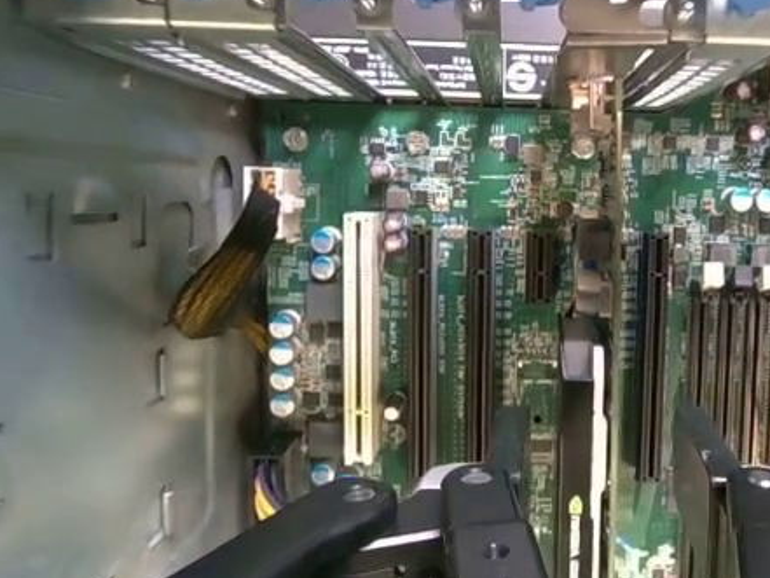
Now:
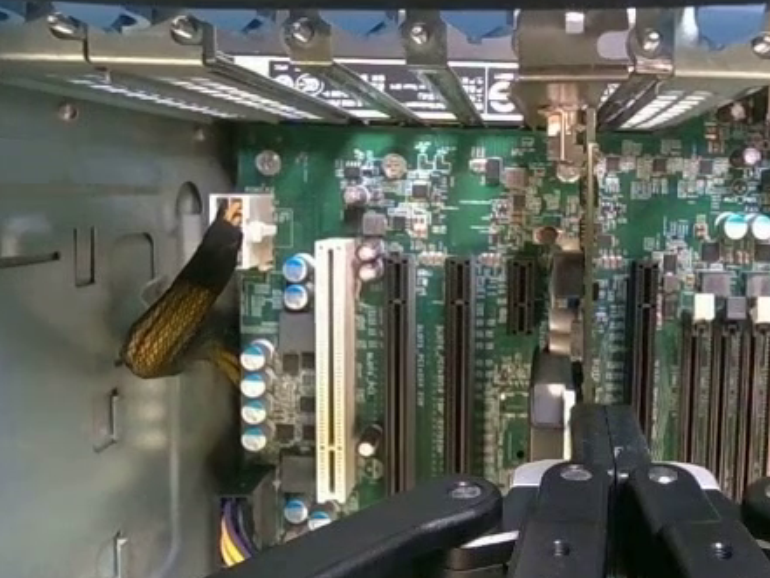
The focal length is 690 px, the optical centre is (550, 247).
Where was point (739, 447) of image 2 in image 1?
[744, 410]
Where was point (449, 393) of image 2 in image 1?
[470, 360]
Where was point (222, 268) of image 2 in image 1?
[265, 232]
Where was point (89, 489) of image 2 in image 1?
[141, 442]
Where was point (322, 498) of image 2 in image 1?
[349, 460]
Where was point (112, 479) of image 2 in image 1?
[159, 435]
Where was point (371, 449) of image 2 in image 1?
[395, 414]
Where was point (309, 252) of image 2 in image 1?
[336, 225]
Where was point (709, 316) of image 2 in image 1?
[718, 284]
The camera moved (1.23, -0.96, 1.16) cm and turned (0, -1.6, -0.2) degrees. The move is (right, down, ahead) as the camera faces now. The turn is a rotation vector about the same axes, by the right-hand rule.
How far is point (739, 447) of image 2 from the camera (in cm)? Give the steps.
In image 1: (744, 410)
Lens distortion: small
Corrected for the turn = (744, 410) rotated by (0, 1.6, 0.2) degrees = (764, 412)
Disparity in y = 412 - 447 = -35 px
Pixels from centre = 412 - 247 = 165 px
Depth = (focal length * move down - pixels from centre * move ahead) / disparity = (690 * (-0.96) - 165 * 1.16) / (-35) = (-662.4 - 191.4) / (-35) = -853.8 / (-35) = 24.4 cm
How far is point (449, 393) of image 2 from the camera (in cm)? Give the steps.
In image 1: (470, 360)
Lens distortion: small
Corrected for the turn = (470, 360) rotated by (0, 1.6, 0.2) degrees = (489, 359)
Disparity in x = 489 - 449 = 40 px
Pixels from centre = 489 - 550 = -61 px
Depth = (focal length * move right - pixels from centre * move ahead) / disparity = (690 * 1.23 - (-61) * 1.16) / 40 = (848.7 - (-70.76)) / 40 = 919.46 / 40 = 23.0 cm
